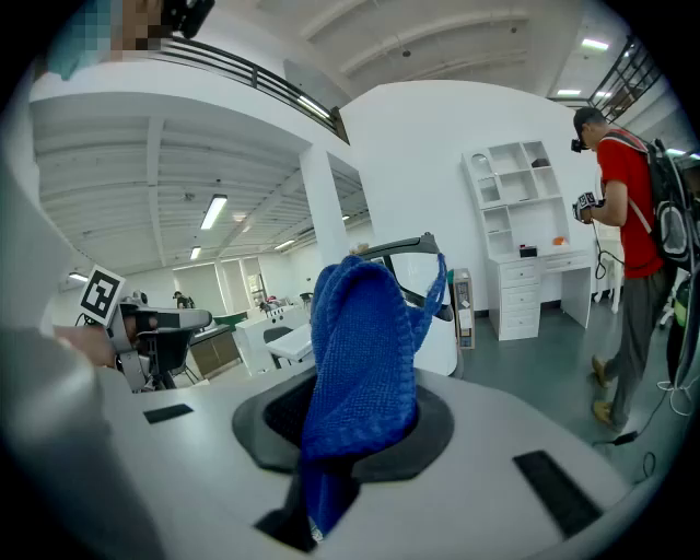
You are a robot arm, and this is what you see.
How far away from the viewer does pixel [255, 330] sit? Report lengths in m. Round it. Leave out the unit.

3.05

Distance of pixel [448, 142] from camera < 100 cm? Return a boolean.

False

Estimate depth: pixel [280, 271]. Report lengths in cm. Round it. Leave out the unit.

587

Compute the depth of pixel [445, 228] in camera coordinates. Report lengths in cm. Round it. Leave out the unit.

181

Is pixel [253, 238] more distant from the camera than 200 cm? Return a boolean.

True

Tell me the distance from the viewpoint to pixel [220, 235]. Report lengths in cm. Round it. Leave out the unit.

374

